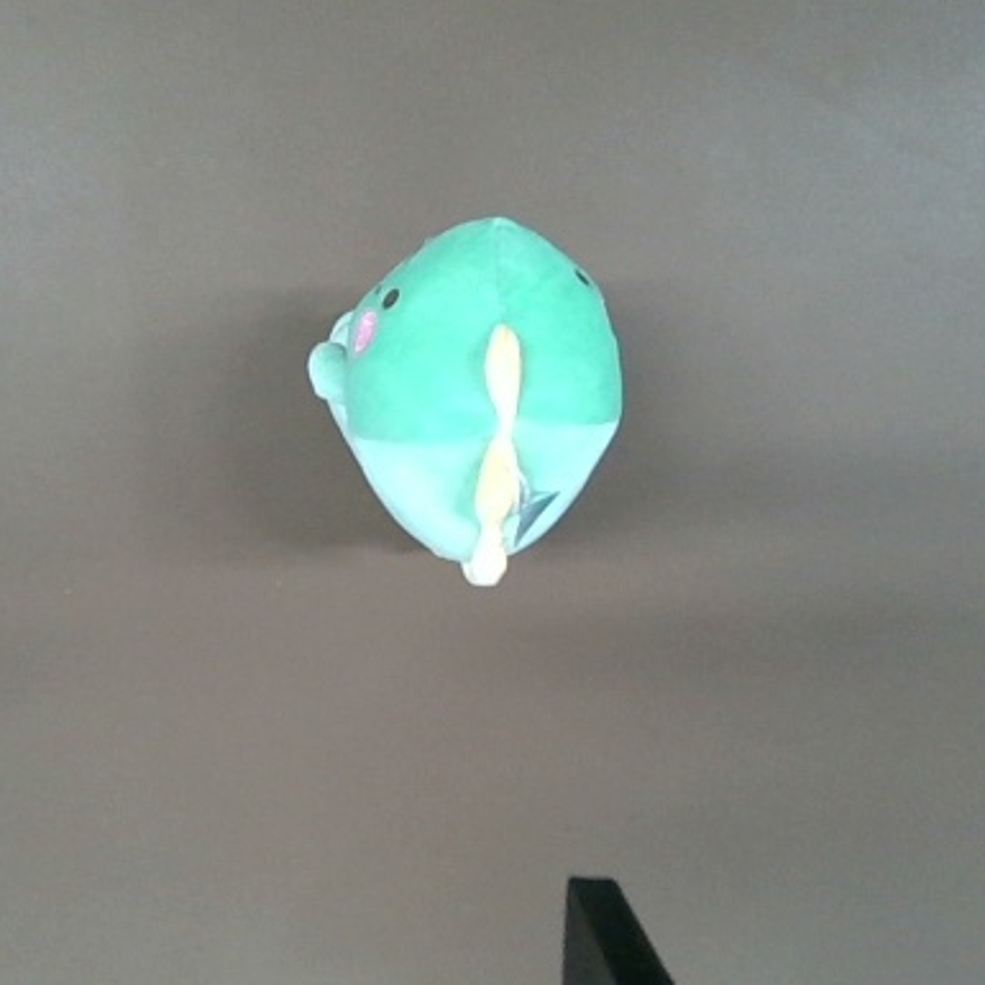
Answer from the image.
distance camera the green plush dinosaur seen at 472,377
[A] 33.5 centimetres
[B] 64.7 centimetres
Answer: A
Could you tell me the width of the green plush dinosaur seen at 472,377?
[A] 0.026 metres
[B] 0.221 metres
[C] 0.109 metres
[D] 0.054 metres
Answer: C
